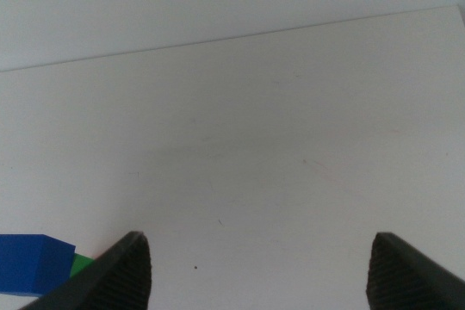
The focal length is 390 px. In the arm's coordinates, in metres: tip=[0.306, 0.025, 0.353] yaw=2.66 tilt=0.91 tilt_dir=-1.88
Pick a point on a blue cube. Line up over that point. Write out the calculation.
Blue cube: pixel (26, 264)
Going straight down, the gripper lands: below the image
Error right in the image ≈ -0.249 m
Error up in the image ≈ 0.067 m
Image right, in the arm's axes = (cos(yaw), sin(yaw)) = (cos(2.66), sin(2.66)) = (-0.886, 0.463)
Image up, in the arm's axes = (-sin(yaw), cos(yaw)) = (-0.463, -0.886)
Move = error right × image right + error up × image up = -0.249 × (-0.886, 0.463) + 0.067 × (-0.463, -0.886) = (0.190, -0.175) m
Goal = tip + move = (0.306, 0.025) + (0.190, -0.175) = (0.496, -0.150) m
Distance to move = √(0.190² + (-0.175)²) = 0.258 m
Lined up to begin with (within 0.02 m)? 0.258 ≥ 0.02, so no
